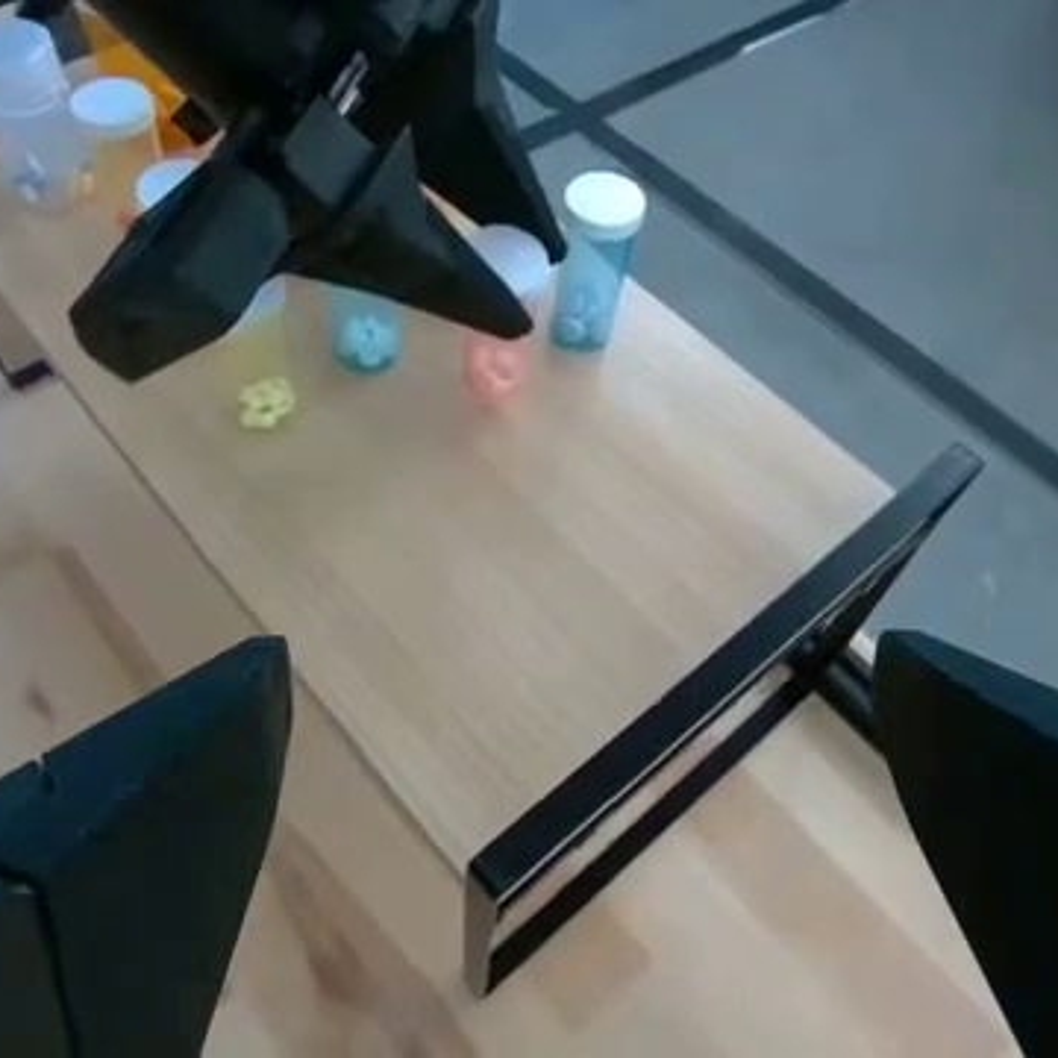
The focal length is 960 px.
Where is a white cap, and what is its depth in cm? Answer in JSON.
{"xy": [601, 195], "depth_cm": 31.0}
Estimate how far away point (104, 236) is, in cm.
36.7
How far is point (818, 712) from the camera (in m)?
0.44
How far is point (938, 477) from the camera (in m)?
0.29
